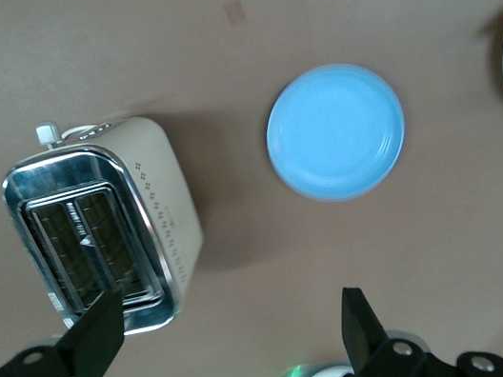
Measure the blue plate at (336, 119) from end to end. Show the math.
True size ≈ 19.9 cm
Endpoints: (268, 132), (403, 132)
Apparent size = 403 − 268 = 135 px
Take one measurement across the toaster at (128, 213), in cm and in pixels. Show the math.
True size ≈ 21.7 cm
Endpoints: (29, 254), (188, 190)
Apparent size = √((188 − 29)² + (254 − 190)²) = 171 px
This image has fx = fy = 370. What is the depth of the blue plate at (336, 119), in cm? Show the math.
Distance from the camera = focal length × true size ÷ apparent size = 370 × 19.9 ÷ 135 = 54.5 cm
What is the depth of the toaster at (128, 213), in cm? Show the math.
Distance from the camera = focal length × true size ÷ apparent size = 370 × 21.7 ÷ 171 = 47.0 cm
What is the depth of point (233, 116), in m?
0.56
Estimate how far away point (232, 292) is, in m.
0.65
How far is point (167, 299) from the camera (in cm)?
44.3
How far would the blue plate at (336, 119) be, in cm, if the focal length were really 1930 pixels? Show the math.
Distance from the camera = focal length × true size ÷ apparent size = 1930 × 19.9 ÷ 135 = 284.5 cm
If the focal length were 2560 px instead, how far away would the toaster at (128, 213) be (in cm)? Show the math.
Distance from the camera = focal length × true size ÷ apparent size = 2560 × 21.7 ÷ 171 = 324.9 cm
